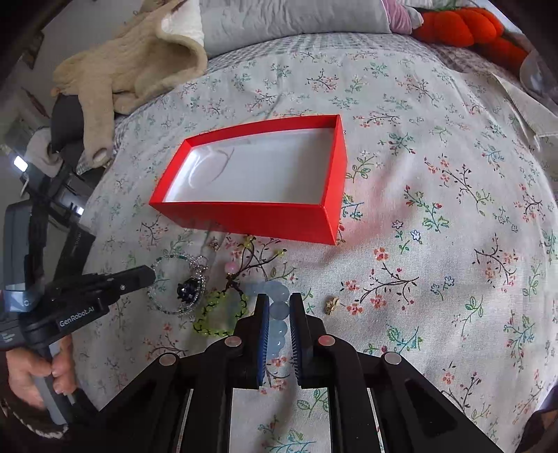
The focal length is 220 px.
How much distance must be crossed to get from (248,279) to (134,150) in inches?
20.40

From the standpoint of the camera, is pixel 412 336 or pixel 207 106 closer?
pixel 412 336

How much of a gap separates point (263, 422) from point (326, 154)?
0.21m

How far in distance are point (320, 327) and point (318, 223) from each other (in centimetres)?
7.0

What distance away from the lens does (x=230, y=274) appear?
0.601 ft

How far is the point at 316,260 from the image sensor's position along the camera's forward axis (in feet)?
0.54

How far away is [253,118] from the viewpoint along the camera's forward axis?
0.28m

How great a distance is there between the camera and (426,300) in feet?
0.42

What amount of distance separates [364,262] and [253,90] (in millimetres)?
353

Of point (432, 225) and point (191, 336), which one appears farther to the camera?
point (191, 336)

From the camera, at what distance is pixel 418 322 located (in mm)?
123

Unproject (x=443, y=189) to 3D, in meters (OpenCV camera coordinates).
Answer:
(0.151, -0.052, 0.153)

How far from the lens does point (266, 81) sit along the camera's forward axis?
0.31 metres

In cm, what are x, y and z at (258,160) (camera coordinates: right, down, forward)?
(-1.9, -7.5, 18.1)

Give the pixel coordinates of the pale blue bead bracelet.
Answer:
(278,309)

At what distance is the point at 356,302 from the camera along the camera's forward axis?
0.15 meters

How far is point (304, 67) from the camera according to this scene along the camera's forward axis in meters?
0.28

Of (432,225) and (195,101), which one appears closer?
(432,225)
